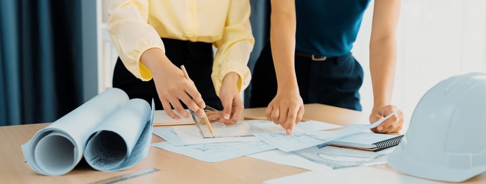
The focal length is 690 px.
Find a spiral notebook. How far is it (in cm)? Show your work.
Location: (368, 141)
Opposite edges: (327, 143), (401, 140)
Size in the image = √((401 - 327)² + (143 - 140)²) = 74 px
Real size ≈ 16.9 cm
Distance from the camera = focal length × real size / size in the image = 690 × 16.9 / 74 = 157.6 cm
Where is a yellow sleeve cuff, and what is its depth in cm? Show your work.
Location: (228, 69)
Opposite edges: (211, 76), (250, 74)
Size in the image = √((250 - 211)² + (76 - 74)²) = 39 px
Real size ≈ 11.5 cm
Distance from the camera = focal length × real size / size in the image = 690 × 11.5 / 39 = 203.5 cm
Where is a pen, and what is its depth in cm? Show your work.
Location: (201, 109)
Opposite edges: (181, 65), (213, 136)
Size in the image = √((213 - 181)² + (136 - 65)²) = 78 px
Real size ≈ 18.4 cm
Distance from the camera = focal length × real size / size in the image = 690 × 18.4 / 78 = 162.8 cm
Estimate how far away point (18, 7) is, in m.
2.759
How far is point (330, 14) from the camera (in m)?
2.319
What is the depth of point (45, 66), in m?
2.820
